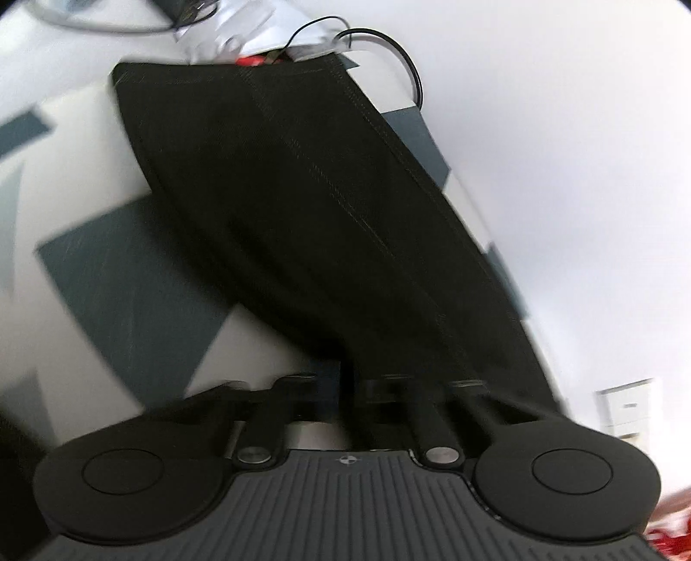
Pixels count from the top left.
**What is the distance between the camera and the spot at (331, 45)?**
About 27.7cm.

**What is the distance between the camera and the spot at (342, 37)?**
About 27.9cm.

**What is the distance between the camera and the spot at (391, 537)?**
About 3.8cm.

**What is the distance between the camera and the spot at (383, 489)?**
About 5.0cm.

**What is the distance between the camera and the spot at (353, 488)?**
About 5.0cm.

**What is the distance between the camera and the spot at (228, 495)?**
About 4.5cm.

